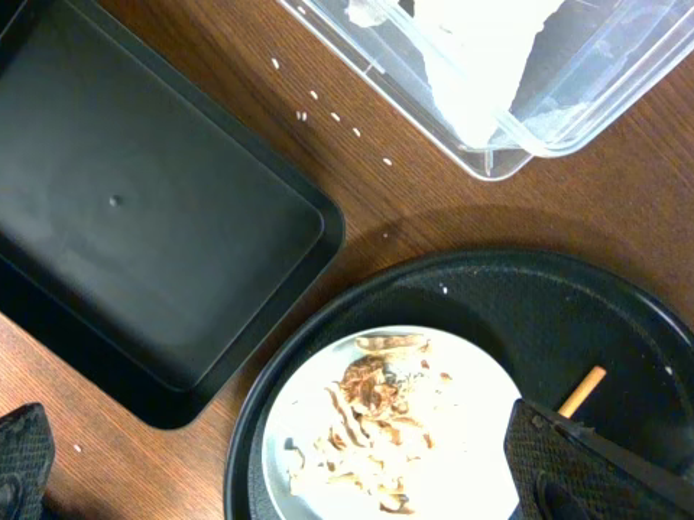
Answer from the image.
Question: To push the black tray seen at (45, 158) aside, should the gripper travel along the left or right part of the frame?
[A] left
[B] right
Answer: [A]

Question: Which way should a virtual pan shift the view, right or left, so that the plate seen at (466, 468) drifts toward the centre?
[A] left
[B] right
Answer: [B]

Question: If this picture were projected onto a translucent screen, which side would the plate seen at (466, 468) be on for someone watching from behind it: right or left?
[A] left
[B] right
Answer: [A]

